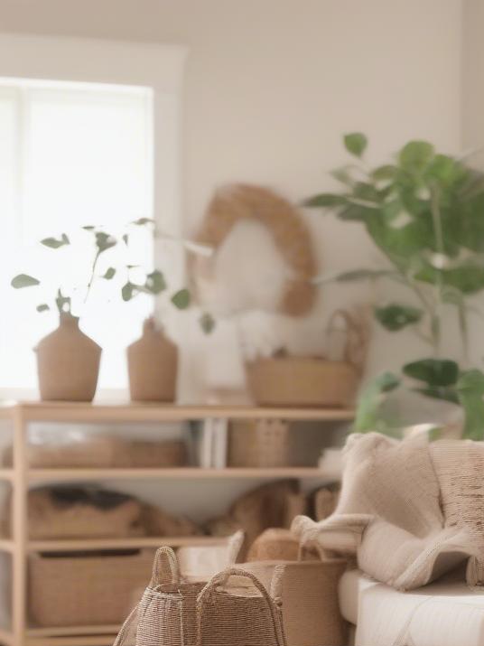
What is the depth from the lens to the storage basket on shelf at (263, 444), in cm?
612.5
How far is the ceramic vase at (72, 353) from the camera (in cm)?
575.4
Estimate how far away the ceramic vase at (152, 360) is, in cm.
600.0
